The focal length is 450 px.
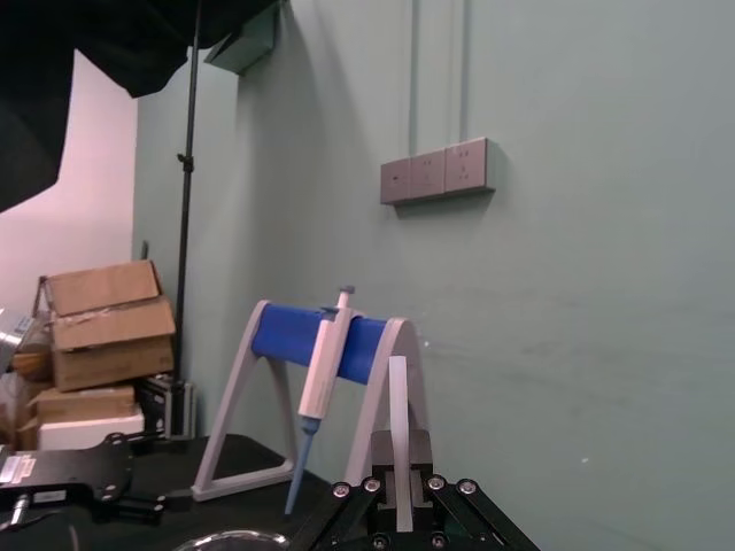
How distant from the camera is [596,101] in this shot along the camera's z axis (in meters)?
0.677

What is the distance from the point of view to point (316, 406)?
46.5cm

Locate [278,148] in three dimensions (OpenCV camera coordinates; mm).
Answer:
(-281, -404, 1356)

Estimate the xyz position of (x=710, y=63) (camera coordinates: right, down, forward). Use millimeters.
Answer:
(435, -282, 577)

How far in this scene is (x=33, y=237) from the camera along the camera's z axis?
7.322ft

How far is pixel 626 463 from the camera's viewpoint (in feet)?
2.057

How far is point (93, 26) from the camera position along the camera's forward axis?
1076mm

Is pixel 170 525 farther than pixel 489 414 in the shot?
No

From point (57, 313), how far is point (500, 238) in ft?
5.229

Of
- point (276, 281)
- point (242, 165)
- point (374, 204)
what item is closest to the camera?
point (374, 204)

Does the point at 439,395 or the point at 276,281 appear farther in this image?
the point at 276,281

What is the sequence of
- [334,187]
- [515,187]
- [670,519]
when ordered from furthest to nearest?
[334,187] > [515,187] > [670,519]

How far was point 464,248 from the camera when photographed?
846 millimetres

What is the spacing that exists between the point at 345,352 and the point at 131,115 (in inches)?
102.04

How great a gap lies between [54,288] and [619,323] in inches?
70.85

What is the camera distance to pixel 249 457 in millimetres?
769

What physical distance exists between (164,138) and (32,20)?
1.127 meters

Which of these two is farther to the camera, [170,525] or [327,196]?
[327,196]

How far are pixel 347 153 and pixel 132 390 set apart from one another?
124.8 cm

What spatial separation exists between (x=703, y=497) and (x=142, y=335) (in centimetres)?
174.3

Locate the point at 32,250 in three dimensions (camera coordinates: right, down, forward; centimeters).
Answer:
(-169.1, -16.0, 223.1)

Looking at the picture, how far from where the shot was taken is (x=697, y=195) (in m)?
0.580

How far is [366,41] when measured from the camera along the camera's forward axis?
42.17 inches
